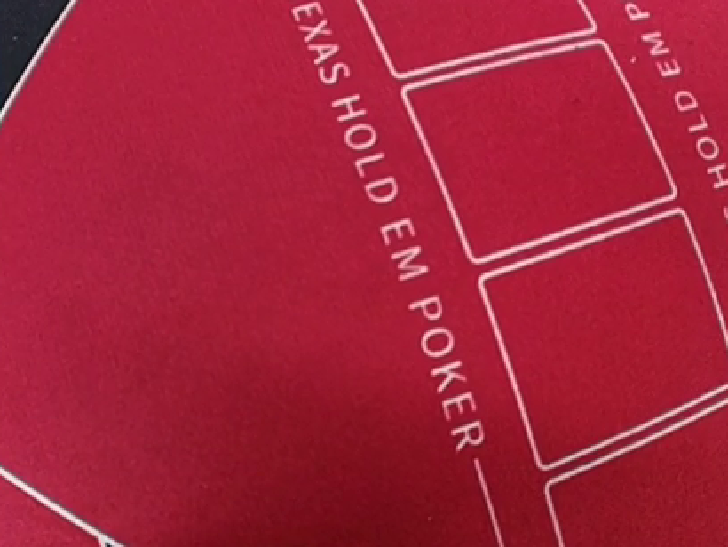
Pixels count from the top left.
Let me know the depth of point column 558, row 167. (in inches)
4.2 in.
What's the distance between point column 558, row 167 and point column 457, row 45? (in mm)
30 mm.
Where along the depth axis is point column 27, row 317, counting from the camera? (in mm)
99 mm.
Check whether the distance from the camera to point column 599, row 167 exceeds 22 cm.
No.
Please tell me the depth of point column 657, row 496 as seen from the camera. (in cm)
9.7 cm.
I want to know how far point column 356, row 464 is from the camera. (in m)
0.096 m.
